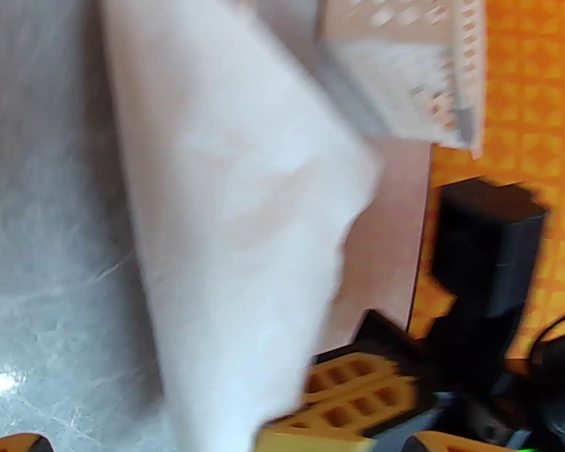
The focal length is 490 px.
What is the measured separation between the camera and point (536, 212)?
16.4 cm

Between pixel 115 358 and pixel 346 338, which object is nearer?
pixel 115 358

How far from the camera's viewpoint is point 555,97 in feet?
2.062

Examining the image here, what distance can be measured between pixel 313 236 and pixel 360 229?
0.735 feet

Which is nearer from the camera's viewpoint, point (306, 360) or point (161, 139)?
point (161, 139)

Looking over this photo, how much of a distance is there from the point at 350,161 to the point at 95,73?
9.2cm

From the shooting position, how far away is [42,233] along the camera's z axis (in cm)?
12.0

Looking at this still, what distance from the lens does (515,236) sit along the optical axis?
16.0 cm

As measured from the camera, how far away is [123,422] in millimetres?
160

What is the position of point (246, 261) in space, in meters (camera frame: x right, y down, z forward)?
(-0.010, 0.010, 0.139)

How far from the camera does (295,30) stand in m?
0.239

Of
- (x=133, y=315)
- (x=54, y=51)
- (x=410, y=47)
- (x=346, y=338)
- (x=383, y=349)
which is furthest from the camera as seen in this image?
(x=346, y=338)

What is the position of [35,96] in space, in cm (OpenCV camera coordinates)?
(-6.3, -3.4, 11.1)

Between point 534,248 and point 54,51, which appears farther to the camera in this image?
point 534,248

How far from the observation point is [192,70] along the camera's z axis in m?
0.119

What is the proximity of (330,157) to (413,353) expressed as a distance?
0.333ft

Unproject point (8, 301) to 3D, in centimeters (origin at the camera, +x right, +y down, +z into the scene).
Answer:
(-7.1, 2.1, 11.2)

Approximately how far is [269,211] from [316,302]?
0.040 m

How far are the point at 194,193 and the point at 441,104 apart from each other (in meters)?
0.224

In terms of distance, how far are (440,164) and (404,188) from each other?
0.238 meters

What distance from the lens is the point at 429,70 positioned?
0.257 metres

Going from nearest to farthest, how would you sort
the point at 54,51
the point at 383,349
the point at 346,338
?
the point at 54,51 < the point at 383,349 < the point at 346,338

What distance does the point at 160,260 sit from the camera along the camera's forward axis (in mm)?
130
